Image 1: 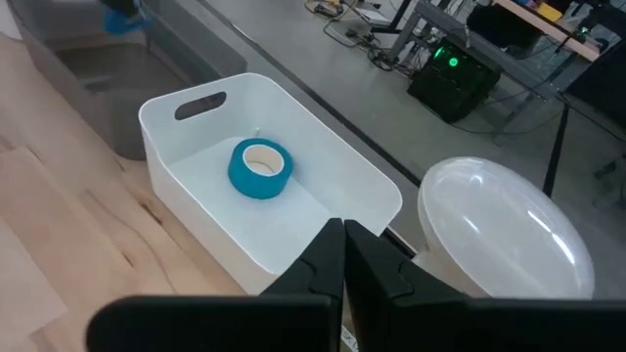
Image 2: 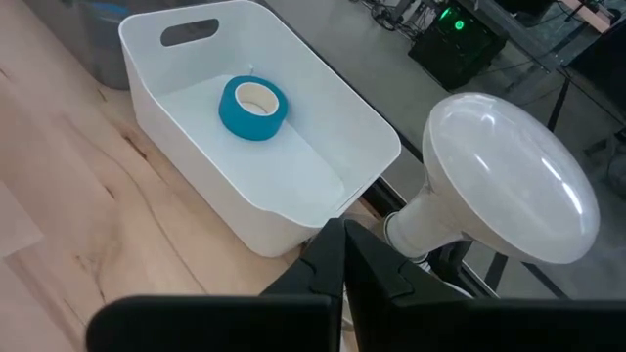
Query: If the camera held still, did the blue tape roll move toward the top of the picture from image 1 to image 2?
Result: Yes
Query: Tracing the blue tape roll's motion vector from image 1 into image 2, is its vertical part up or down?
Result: Up
